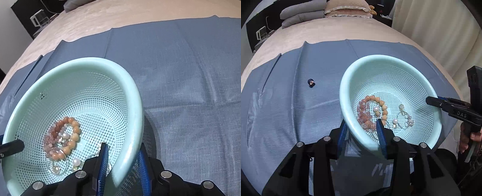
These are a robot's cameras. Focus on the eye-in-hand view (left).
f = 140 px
What's the range from the camera to the cloth at x=224, y=96 (centimeters)? Format: JSON
Answer: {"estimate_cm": 16.0}
Tell me: the spot at pixel x=80, y=108 or the spot at pixel x=140, y=44, which is nearer the camera? Format: JSON
Answer: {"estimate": "spot at pixel x=80, y=108"}
Is the spot at pixel x=114, y=53 in front of the spot at pixel x=215, y=175, as seen from the camera? Format: JSON
Answer: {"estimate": false}
Okay, the spot at pixel x=16, y=33 versus the spot at pixel x=119, y=85: which one's closer to the camera? Format: JSON
Answer: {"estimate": "spot at pixel x=119, y=85"}
What is the depth value of the spot at pixel x=79, y=181 (centimeters)? Format: JSON
Answer: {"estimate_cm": 6.6}
How far from the cloth at x=224, y=96 is the spot at pixel x=215, y=175 (centimeters)? Format: JSON
Answer: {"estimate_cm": 10.7}
